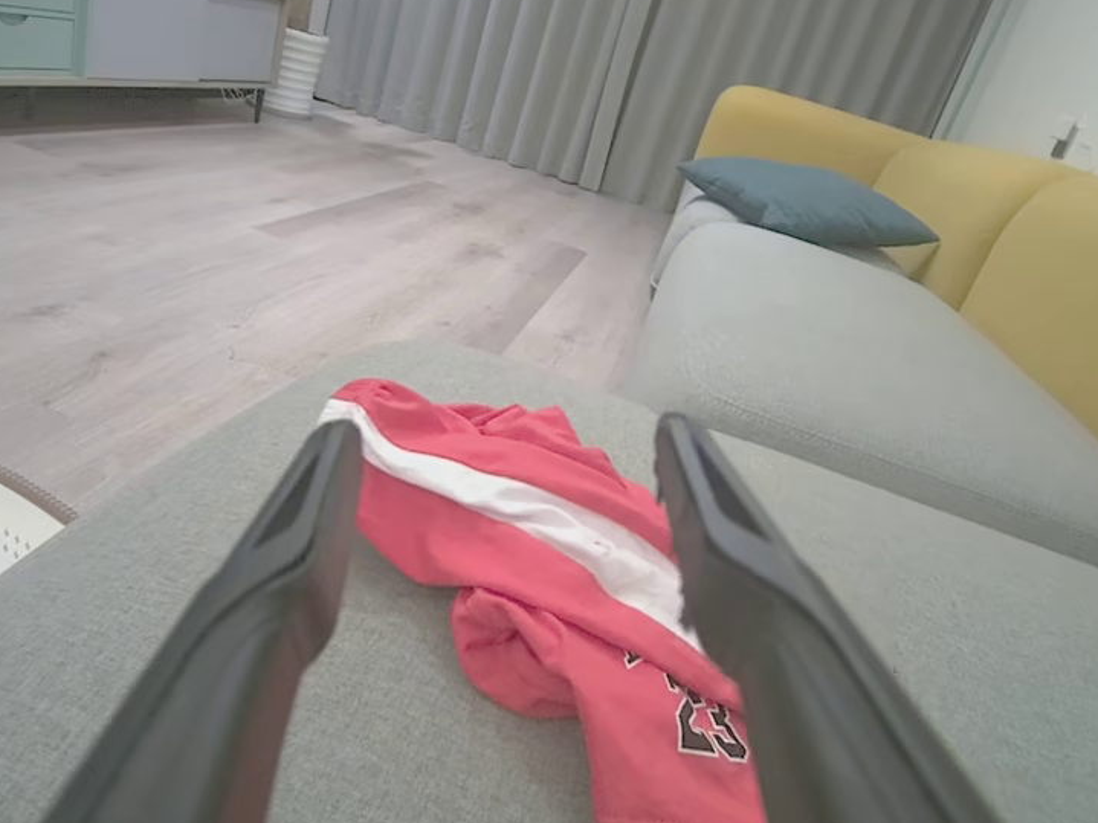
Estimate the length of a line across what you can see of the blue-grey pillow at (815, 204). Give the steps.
Real size ≈ 64.3 cm
Edge pixels: (682, 167), (936, 239)
Apparent size = √((936 − 682)² + (239 − 167)²) = 264 px
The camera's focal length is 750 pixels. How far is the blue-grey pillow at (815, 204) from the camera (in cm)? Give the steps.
Depth = focal length × real size / apparent size = 750 × 64.3 / 264 = 182.7 cm
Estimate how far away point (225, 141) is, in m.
2.622
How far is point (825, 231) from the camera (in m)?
1.706
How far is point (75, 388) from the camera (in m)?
1.034
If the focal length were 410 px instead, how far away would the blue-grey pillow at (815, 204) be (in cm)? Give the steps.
Depth = focal length × real size / apparent size = 410 × 64.3 / 264 = 99.9 cm
